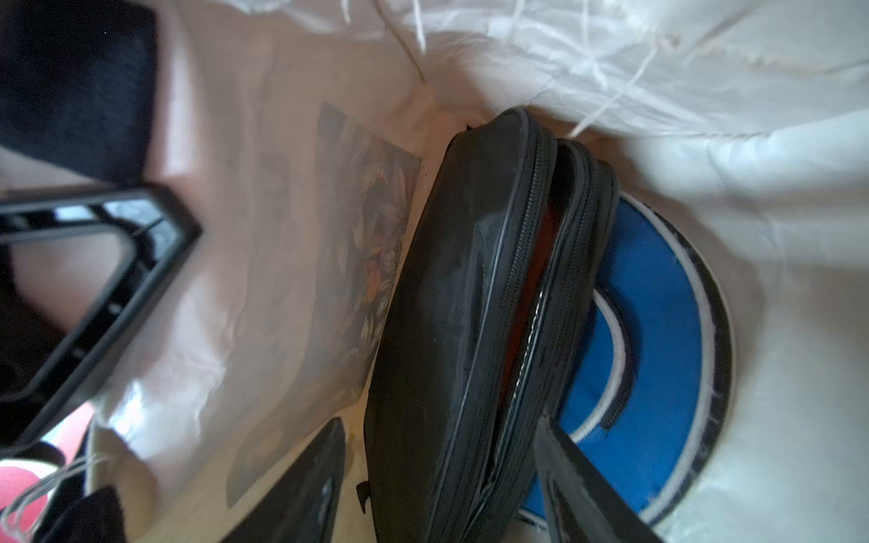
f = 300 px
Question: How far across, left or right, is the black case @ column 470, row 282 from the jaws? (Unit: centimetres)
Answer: 1.6 right

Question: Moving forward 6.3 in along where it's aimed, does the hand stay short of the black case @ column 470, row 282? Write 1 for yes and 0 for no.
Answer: 0

